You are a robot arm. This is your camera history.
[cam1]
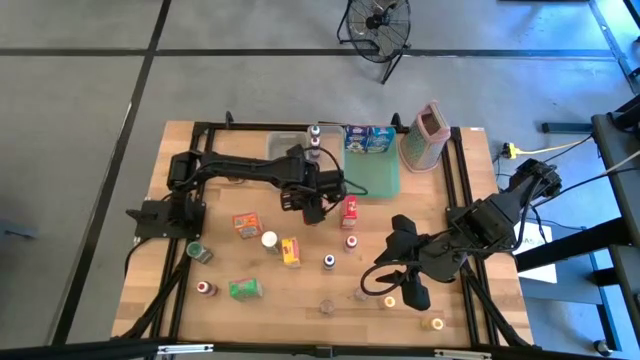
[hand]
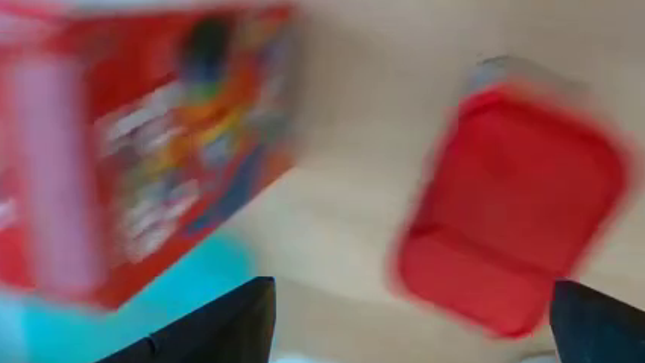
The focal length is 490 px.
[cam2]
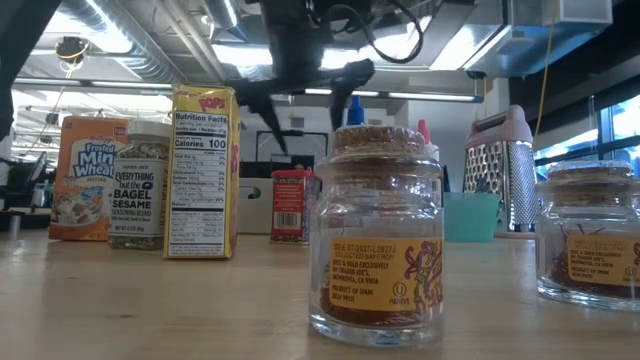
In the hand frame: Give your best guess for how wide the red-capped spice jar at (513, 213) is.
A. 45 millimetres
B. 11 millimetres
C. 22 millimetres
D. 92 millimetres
A
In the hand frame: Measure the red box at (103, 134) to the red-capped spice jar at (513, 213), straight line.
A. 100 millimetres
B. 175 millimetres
A
